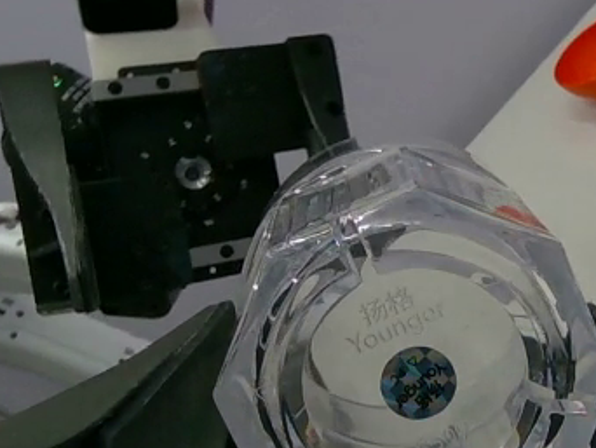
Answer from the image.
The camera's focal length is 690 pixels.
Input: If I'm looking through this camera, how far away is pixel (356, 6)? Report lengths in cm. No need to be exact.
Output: About 83 cm.
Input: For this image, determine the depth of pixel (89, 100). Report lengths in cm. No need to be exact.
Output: The depth is 30 cm.
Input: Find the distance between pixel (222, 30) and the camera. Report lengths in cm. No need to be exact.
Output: 81 cm.
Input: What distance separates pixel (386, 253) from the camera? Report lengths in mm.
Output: Its depth is about 105 mm.
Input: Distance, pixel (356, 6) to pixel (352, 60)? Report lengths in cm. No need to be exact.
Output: Roughly 7 cm in a straight line.
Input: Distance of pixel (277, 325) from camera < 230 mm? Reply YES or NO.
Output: YES.
